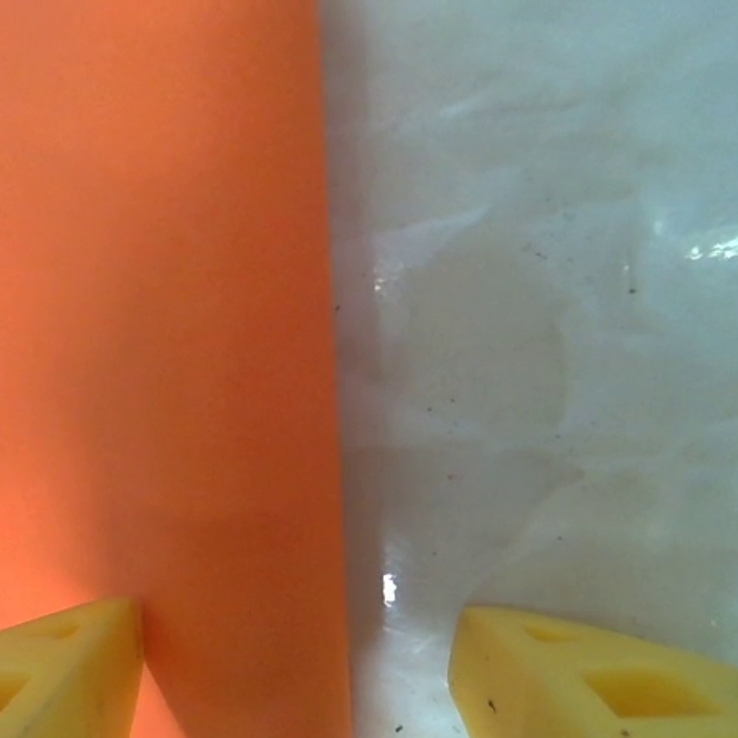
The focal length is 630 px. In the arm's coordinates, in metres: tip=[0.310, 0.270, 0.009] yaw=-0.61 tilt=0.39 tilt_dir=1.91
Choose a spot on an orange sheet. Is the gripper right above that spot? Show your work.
Orange sheet: at (87, 176)
Where the gripper would land: (310, 621)
Gap right in the image ≈ -0.032 m
Gap up in the image ≈ 0.065 m
Image right, in the arm's axes = (cos(yaw), sin(yaw)) = (cos(-0.61), sin(-0.61)) = (0.820, -0.573)
Image up, in the arm's axes = (-sin(yaw), cos(yaw)) = (0.573, 0.820)
Move = gap right × image right + gap up × image up = -0.032 × (0.820, -0.573) + 0.065 × (0.573, 0.820) = (0.011, 0.072) m
Target = tip + move = (0.310, 0.270) + (0.011, 0.072) = (0.321, 0.342) m
Distance to move = √(0.011² + 0.072²) = 0.073 m
Lined up (within 0.02 m)? 0.073 ≥ 0.02, so no
